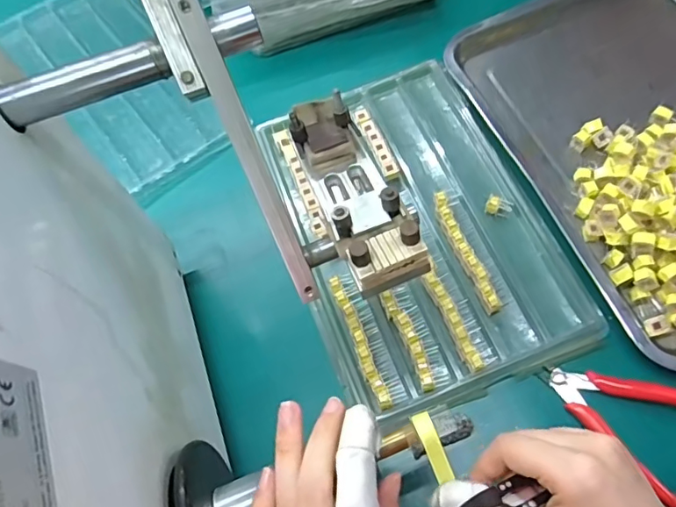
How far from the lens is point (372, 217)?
27.8cm

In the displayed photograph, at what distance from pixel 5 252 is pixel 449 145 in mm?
379

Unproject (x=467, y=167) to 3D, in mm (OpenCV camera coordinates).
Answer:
(123, -81, 480)

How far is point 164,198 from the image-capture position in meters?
0.53

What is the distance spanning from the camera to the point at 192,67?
0.27m

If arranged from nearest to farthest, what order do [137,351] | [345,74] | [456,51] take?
[137,351] < [456,51] < [345,74]

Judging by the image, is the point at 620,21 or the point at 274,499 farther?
the point at 620,21

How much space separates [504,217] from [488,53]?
186 millimetres

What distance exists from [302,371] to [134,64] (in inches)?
10.64

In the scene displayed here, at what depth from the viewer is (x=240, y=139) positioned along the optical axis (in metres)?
0.28

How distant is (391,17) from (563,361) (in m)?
0.41

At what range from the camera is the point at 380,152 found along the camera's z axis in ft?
1.60

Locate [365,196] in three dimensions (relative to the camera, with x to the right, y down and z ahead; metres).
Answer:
(0.016, -0.031, 0.287)

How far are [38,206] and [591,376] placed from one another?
14.69 inches

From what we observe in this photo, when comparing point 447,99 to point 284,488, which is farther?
point 447,99

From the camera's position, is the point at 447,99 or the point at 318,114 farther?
the point at 447,99

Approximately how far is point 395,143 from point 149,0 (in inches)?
11.15

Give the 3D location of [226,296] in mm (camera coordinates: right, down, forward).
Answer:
(-99, 39, 485)

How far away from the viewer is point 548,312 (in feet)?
1.33

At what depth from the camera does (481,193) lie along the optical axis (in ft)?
1.52

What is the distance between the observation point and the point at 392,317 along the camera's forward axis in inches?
16.62

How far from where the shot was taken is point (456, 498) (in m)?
0.27

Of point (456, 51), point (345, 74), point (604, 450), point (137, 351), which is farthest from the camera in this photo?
point (345, 74)
